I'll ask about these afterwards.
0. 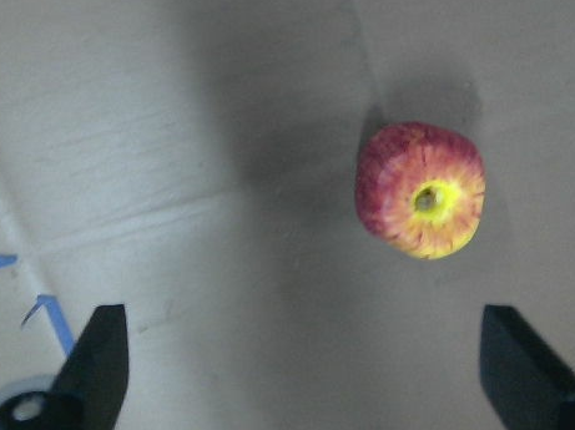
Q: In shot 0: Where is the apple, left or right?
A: Right
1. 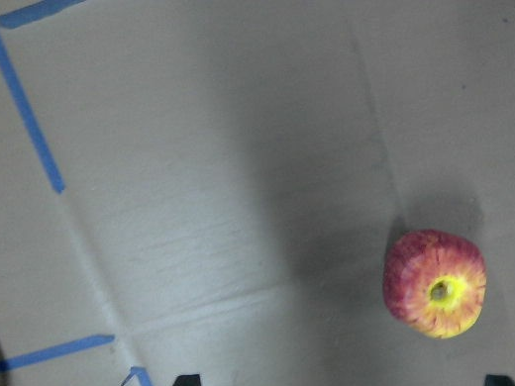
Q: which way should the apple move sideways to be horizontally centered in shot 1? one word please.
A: Left
